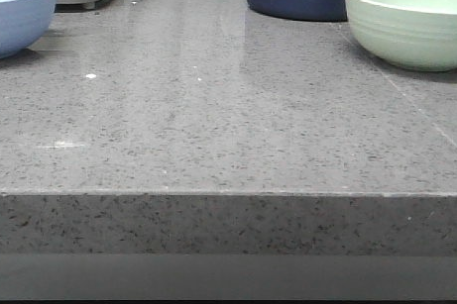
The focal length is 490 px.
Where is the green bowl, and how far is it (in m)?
(416, 25), 0.355 m
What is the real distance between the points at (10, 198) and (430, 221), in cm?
21.3
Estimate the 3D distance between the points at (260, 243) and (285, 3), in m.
0.355
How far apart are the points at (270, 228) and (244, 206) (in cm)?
1.9
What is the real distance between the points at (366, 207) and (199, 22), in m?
0.645
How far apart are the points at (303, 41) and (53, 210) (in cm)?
38.4
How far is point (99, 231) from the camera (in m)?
0.252
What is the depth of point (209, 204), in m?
0.245
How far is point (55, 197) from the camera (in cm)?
24.4
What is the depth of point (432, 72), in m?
0.397
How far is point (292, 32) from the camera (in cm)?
54.8
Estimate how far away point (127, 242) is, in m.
0.255
